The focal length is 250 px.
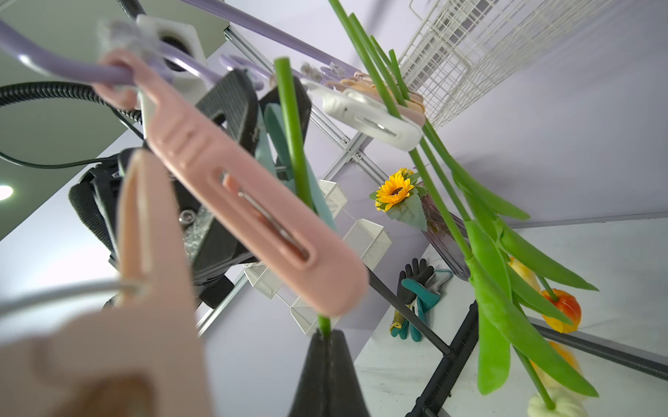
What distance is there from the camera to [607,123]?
0.339m

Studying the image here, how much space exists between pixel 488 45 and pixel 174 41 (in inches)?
15.54

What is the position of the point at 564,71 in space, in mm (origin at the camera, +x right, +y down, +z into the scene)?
(300, -166, 330)

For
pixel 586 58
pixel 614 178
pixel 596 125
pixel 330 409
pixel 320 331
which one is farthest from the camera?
pixel 614 178

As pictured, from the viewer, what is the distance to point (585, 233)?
422mm

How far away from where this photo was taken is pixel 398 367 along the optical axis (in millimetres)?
564

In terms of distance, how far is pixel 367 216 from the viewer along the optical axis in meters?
0.836

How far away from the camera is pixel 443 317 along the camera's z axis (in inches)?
21.92

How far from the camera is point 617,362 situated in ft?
0.953

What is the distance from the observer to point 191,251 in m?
0.098

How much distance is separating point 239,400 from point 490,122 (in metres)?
0.882

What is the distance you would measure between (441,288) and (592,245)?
29.3cm

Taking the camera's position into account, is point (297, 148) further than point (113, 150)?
No

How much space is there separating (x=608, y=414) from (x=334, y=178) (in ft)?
2.264

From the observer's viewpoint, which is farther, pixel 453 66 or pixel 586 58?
pixel 453 66

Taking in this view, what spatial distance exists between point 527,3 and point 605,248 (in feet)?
1.125

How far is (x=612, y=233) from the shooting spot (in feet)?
1.273

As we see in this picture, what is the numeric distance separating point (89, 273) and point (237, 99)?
0.873 m

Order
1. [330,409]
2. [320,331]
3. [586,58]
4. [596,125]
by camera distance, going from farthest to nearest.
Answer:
[596,125], [586,58], [320,331], [330,409]

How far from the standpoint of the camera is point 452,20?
1.119ft

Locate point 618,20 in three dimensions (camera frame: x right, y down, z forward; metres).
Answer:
(0.300, -0.185, 0.268)

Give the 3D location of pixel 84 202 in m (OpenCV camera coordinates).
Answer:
(-0.186, -0.004, 0.177)

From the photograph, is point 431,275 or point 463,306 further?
point 431,275
